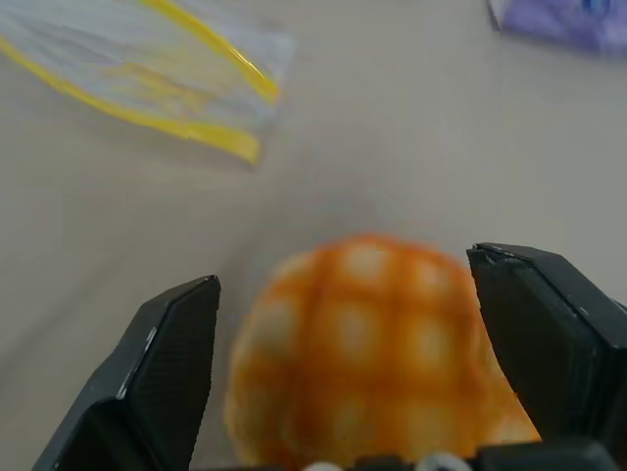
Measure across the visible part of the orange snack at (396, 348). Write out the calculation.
Real span ≈ 6.5 cm
Endpoints: (230, 363), (488, 340)
Span in pixels = √((488 - 230)² + (363 - 340)²) = 259 px
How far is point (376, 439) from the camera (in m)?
0.080
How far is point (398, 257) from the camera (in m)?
0.102
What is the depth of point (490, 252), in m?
0.090
